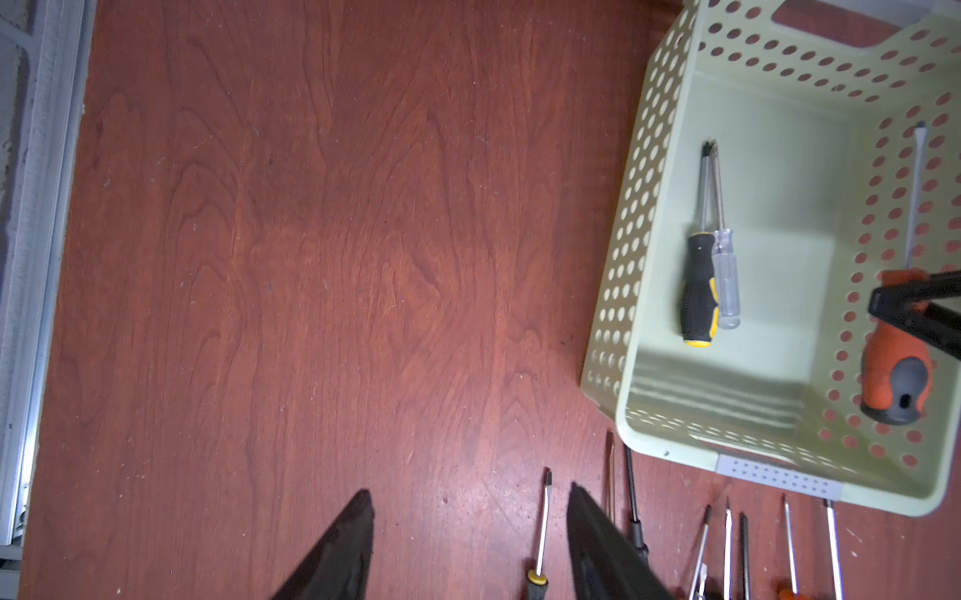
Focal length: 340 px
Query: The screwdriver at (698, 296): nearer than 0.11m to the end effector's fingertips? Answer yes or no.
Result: No.
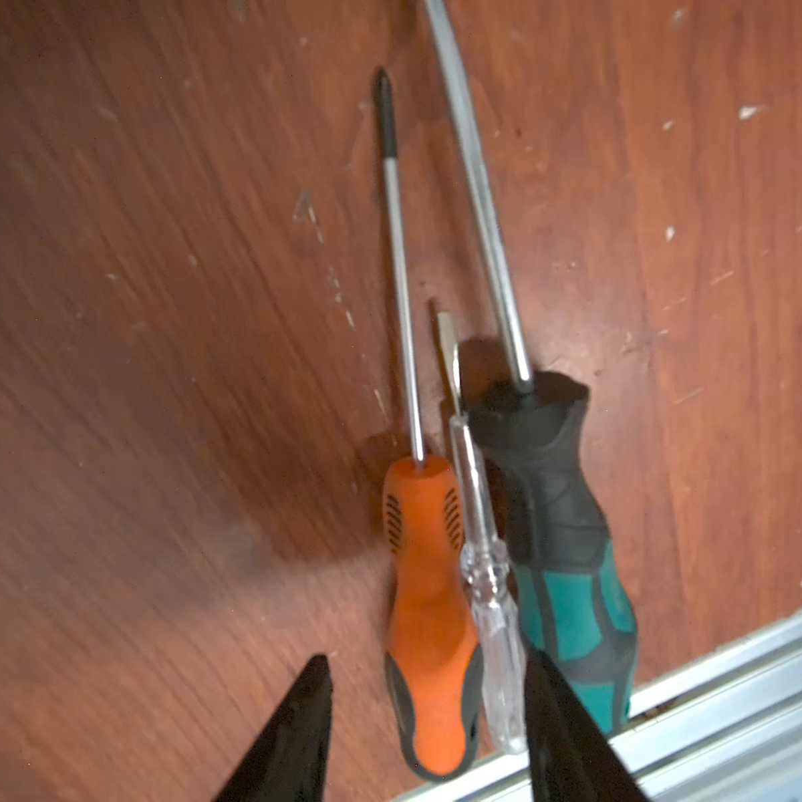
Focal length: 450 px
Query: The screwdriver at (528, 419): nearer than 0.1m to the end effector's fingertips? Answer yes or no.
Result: Yes.
